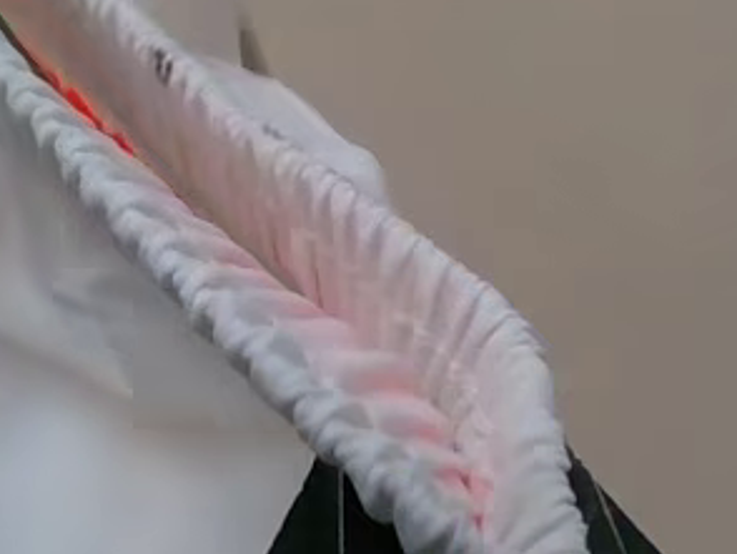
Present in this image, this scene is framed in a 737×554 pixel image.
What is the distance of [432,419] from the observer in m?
0.074

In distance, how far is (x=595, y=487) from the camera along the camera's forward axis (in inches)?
2.81

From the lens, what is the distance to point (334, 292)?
0.089 m

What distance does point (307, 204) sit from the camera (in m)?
0.092

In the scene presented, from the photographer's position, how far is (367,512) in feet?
0.222

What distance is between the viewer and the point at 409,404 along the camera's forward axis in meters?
0.074

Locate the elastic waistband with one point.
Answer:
(399,389)

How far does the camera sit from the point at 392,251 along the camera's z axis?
86 mm
